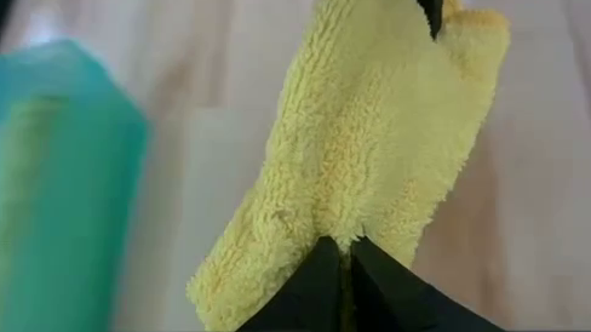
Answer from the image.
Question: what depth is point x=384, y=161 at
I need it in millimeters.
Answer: 116

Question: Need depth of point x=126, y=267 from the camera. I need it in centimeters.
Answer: 22.7

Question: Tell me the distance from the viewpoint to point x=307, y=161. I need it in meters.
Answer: 0.106

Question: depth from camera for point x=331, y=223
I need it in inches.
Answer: 4.1

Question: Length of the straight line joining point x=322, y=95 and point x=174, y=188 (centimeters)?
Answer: 15.5

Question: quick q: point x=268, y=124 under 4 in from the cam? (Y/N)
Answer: N

